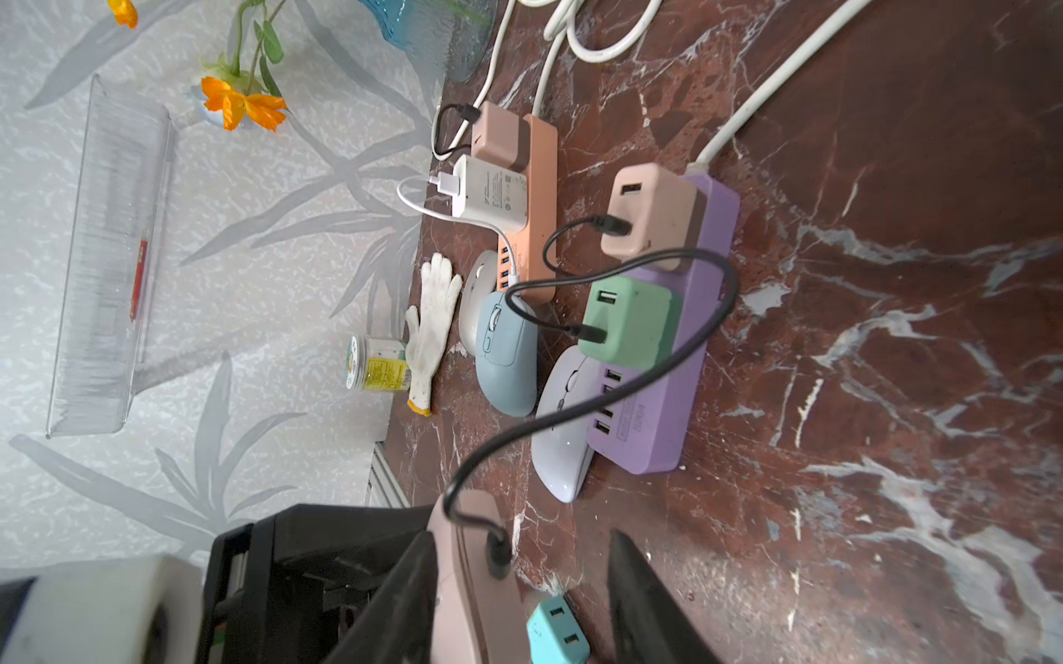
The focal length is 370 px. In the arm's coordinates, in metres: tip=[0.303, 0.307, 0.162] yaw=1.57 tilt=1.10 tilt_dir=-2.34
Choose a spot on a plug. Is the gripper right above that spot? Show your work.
Plug: pixel (500, 556)
Going straight down, the gripper lands at: (779, 488)
Error right in the image ≈ -0.021 m
Error up in the image ≈ -0.008 m
Image right, in the arm's axes = (cos(yaw), sin(yaw)) = (cos(1.57), sin(1.57)) = (0.001, 1.000)
Image up, in the arm's axes = (-sin(yaw), cos(yaw)) = (-1.000, 0.001)
Move = error right × image right + error up × image up = -0.021 × (0.001, 1.000) + (-0.008) × (-1.000, 0.001) = (0.008, -0.021) m
Target = tip + move = (0.303, 0.307) + (0.008, -0.021) = (0.311, 0.286) m
Length of the move = √(0.008² + (-0.021)²) = 0.022 m
Lined up (within 0.02 m)? 0.022 ≥ 0.02, so no
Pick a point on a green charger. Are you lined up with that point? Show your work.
Green charger: pixel (627, 328)
Going straight down, the gripper lands at: (779, 488)
Error right in the image ≈ -0.026 m
Error up in the image ≈ 0.069 m
Image right, in the arm's axes = (cos(yaw), sin(yaw)) = (cos(1.57), sin(1.57)) = (0.001, 1.000)
Image up, in the arm's axes = (-sin(yaw), cos(yaw)) = (-1.000, 0.001)
Move = error right × image right + error up × image up = -0.026 × (0.001, 1.000) + 0.069 × (-1.000, 0.001) = (-0.069, -0.026) m
Target = tip + move = (0.303, 0.307) + (-0.069, -0.026) = (0.234, 0.281) m
Length of the move = √((-0.069)² + (-0.026)²) = 0.074 m
Lined up (within 0.02 m)? 0.074 ≥ 0.02, so no
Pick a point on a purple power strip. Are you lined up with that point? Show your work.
Purple power strip: pixel (660, 413)
Going straight down, the gripper lands at: (779, 488)
Error right in the image ≈ -0.041 m
Error up in the image ≈ 0.034 m
Image right, in the arm's axes = (cos(yaw), sin(yaw)) = (cos(1.57), sin(1.57)) = (0.001, 1.000)
Image up, in the arm's axes = (-sin(yaw), cos(yaw)) = (-1.000, 0.001)
Move = error right × image right + error up × image up = -0.041 × (0.001, 1.000) + 0.034 × (-1.000, 0.001) = (-0.034, -0.041) m
Target = tip + move = (0.303, 0.307) + (-0.034, -0.041) = (0.269, 0.266) m
Length of the move = √((-0.034)² + (-0.041)²) = 0.053 m
Lined up (within 0.02 m)? 0.053 ≥ 0.02, so no
